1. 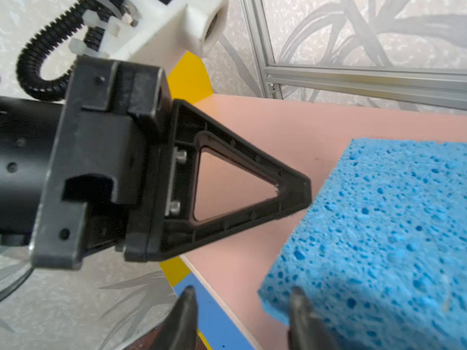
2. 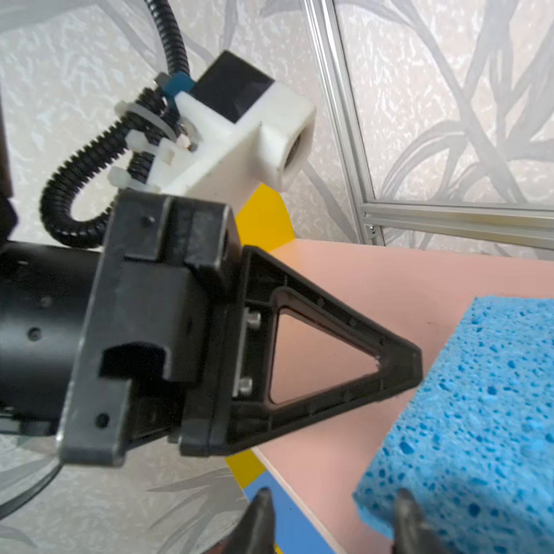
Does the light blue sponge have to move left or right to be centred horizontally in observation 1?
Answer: left
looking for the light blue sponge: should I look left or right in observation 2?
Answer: right
